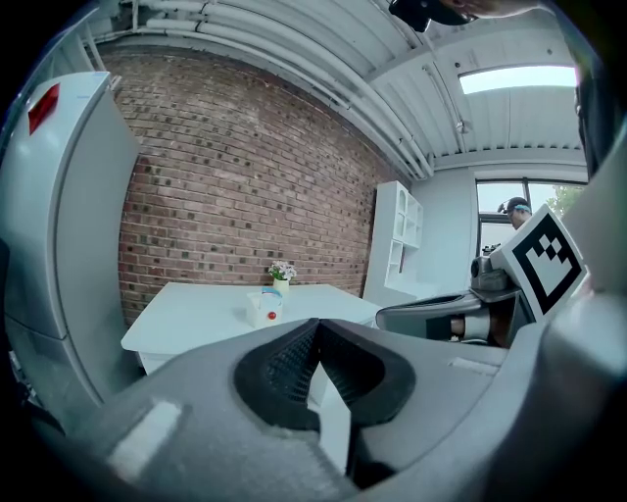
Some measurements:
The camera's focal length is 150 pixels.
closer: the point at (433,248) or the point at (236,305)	The point at (236,305).
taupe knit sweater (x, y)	No taupe knit sweater in this image.
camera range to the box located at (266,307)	508 mm.
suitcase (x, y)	Not visible.
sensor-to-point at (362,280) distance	1674 mm.
